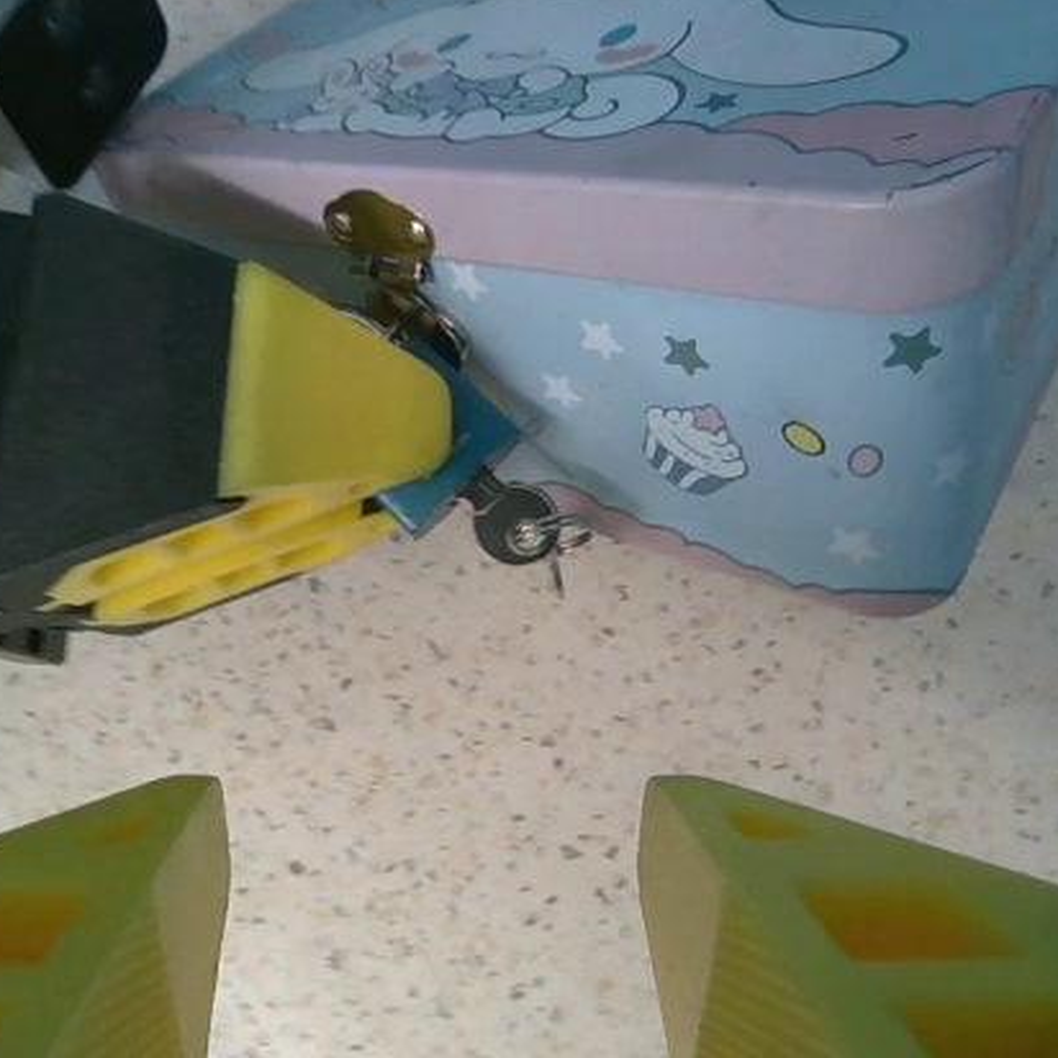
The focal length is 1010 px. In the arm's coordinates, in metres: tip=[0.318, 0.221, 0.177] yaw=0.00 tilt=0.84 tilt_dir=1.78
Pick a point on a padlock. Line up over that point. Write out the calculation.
Padlock: at (496, 514)
Going straight down, the gripper lands at: (583, 828)
Offset right in the picture ≈ -0.002 m
Offset up in the picture ≈ 0.046 m
Picture right, in the arm's axes = (cos(yaw), sin(yaw)) = (cos(0.00), sin(0.00)) = (1.000, 0.000)
Picture up, in the arm's axes = (-sin(yaw), cos(yaw)) = (0.000, 1.000)
Move = offset right × picture right + offset up × picture up = -0.002 × (1.000, 0.000) + 0.046 × (0.000, 1.000) = (-0.002, 0.046) m
Goal = tip + move = (0.318, 0.221) + (-0.002, 0.046) = (0.316, 0.267) m
Length of the move = √((-0.002)² + 0.046²) = 0.046 m
Lined up before moving (within 0.02 m)? 0.046 ≥ 0.02, so no
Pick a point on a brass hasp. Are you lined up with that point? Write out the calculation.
Brass hasp: at (373, 224)
Going straight down, the gripper lands at: (583, 828)
Offset right in the picture ≈ -0.017 m
Offset up in the picture ≈ 0.090 m
Picture right, in the arm's axes = (cos(yaw), sin(yaw)) = (cos(0.00), sin(0.00)) = (1.000, 0.000)
Picture up, in the arm's axes = (-sin(yaw), cos(yaw)) = (0.000, 1.000)
Move = offset right × picture right + offset up × picture up = -0.017 × (1.000, 0.000) + 0.090 × (0.000, 1.000) = (-0.017, 0.090) m
Goal = tip + move = (0.318, 0.221) + (-0.017, 0.090) = (0.301, 0.311) m
Length of the move = √((-0.017)² + 0.090²) = 0.092 m
Lined up (within 0.02 m)? 0.092 ≥ 0.02, so no
